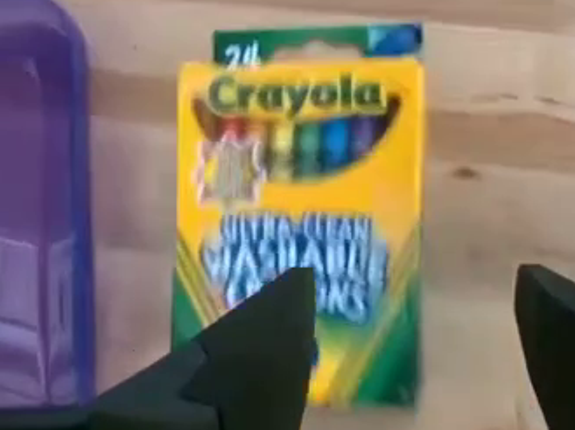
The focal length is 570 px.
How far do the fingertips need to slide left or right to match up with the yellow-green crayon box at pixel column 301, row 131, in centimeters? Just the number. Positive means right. -2.9
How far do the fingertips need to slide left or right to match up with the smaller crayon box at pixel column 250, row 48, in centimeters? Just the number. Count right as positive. -4.5
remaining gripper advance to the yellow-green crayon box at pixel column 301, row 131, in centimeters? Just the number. 5.5
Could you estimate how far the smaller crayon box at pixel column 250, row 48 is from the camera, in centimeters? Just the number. 16.2
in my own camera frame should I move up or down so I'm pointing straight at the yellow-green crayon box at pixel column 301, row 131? up
